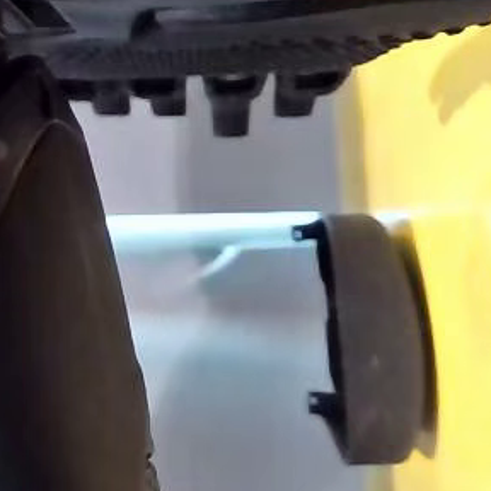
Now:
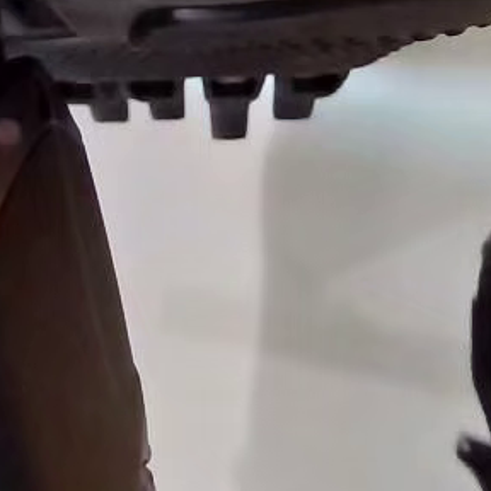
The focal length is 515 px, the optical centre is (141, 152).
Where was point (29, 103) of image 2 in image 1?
on the gripper
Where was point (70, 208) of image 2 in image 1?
on the gripper
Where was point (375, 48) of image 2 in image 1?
on the gripper
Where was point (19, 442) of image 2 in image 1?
on the gripper
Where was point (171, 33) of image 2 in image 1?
on the gripper
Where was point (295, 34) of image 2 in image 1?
on the gripper
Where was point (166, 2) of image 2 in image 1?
on the gripper
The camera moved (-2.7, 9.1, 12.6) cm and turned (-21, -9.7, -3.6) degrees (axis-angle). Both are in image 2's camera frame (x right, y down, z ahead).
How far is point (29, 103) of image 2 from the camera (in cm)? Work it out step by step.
Match in image 1: it moves with the camera, so can't triangulate
Depth ≈ 6.7 cm
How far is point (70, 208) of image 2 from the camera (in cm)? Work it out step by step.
Match in image 1: it moves with the camera, so can't triangulate
Depth ≈ 7.2 cm
